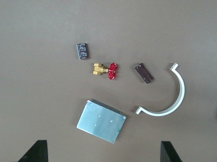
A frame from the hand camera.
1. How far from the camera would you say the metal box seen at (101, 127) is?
About 0.603 m from the camera.
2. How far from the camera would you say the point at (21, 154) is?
About 0.684 m from the camera.
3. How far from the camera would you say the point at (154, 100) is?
About 0.614 m from the camera.
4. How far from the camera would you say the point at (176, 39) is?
About 0.579 m from the camera.
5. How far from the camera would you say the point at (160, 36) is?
About 0.583 m from the camera.
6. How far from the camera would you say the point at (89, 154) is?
About 0.661 m from the camera.
